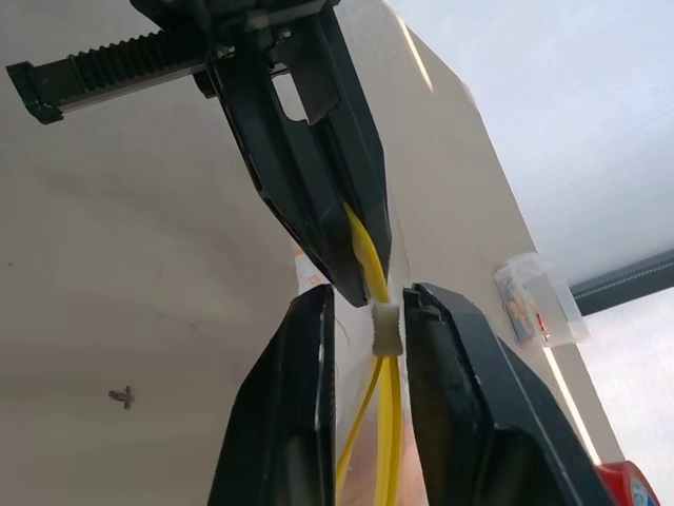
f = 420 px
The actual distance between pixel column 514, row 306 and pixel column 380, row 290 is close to 380 millimeters.
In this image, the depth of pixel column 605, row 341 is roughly 753 millimeters.
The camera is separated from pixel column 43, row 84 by 105 millimeters.
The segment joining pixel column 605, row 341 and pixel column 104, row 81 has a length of 883 millimeters.
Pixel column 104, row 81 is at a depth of 106 millimeters.
